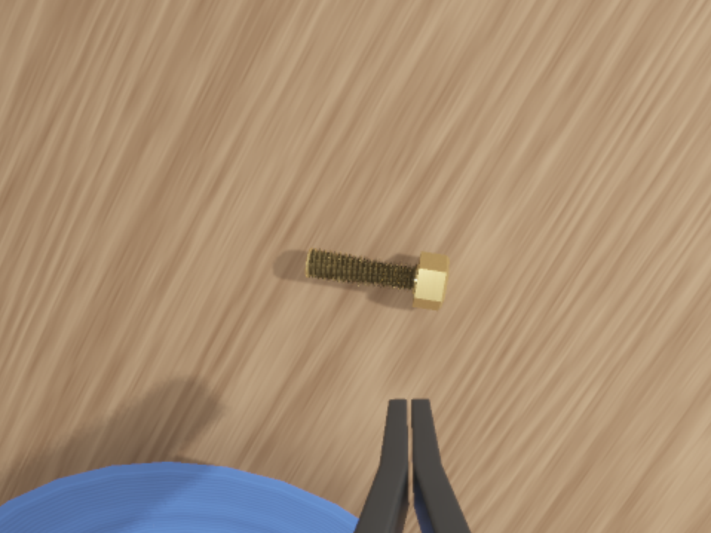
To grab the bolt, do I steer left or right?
left
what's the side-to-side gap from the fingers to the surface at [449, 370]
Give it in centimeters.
right 1.8 centimeters
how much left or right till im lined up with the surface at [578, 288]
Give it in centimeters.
right 6.8 centimeters
